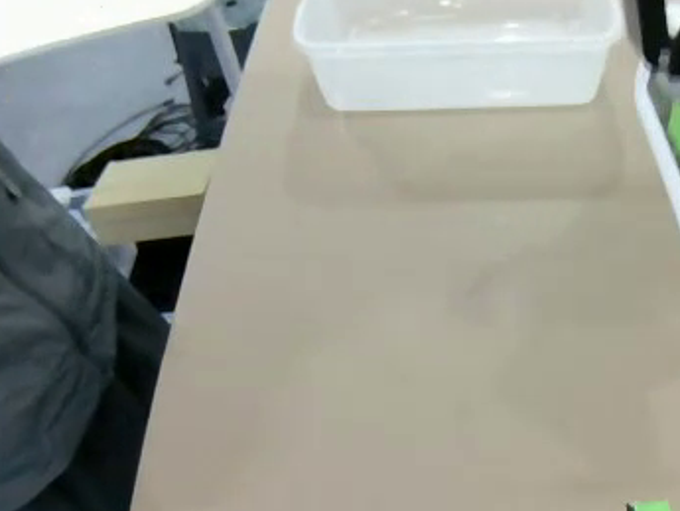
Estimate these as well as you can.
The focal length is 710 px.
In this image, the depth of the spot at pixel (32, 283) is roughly 63 centimeters.
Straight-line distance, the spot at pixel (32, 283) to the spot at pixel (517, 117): 51 centimeters.
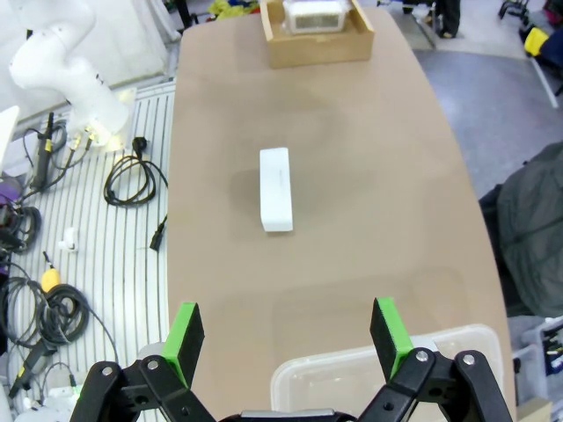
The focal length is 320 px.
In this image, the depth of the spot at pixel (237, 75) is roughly 70 centimeters.
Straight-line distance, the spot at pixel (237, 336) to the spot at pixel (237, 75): 56 centimeters.
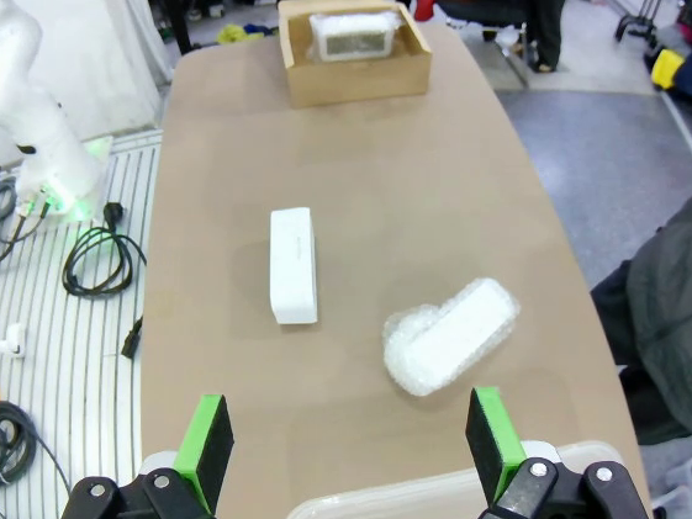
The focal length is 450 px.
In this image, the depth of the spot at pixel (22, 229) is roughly 77 centimeters.
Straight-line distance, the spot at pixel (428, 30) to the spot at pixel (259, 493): 91 centimeters.
